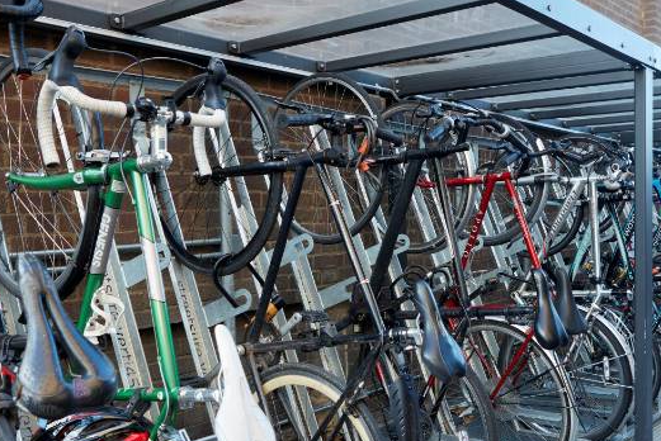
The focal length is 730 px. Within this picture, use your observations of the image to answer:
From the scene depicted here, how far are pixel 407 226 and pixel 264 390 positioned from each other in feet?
8.88

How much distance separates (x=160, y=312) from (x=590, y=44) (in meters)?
1.93

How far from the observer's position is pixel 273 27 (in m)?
3.35

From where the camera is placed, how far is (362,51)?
385 centimetres

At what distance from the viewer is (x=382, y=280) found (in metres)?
2.91

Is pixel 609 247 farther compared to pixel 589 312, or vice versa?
pixel 609 247

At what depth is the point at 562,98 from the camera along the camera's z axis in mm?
4654

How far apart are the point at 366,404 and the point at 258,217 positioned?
5.93ft

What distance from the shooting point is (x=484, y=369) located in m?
3.54

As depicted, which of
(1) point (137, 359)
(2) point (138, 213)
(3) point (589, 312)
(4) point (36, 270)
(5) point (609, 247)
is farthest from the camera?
(5) point (609, 247)

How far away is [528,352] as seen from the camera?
3.41m

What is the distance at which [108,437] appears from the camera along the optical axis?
5.60 ft

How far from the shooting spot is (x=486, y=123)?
3.48 metres

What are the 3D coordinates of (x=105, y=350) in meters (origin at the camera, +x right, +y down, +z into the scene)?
(-1.04, 0.60, 3.43)

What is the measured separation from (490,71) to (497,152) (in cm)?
63

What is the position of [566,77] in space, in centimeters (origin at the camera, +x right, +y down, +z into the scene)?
(123, -74, 383)

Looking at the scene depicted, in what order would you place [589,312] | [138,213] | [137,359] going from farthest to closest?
[589,312] → [137,359] → [138,213]

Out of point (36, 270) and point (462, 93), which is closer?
point (36, 270)

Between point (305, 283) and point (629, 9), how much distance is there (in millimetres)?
6521

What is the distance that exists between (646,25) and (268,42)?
657 cm

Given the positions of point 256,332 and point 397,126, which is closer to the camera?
point 256,332

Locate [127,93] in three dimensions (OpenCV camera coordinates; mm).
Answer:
(-951, -595, 3550)

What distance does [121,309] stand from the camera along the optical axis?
96.2 inches
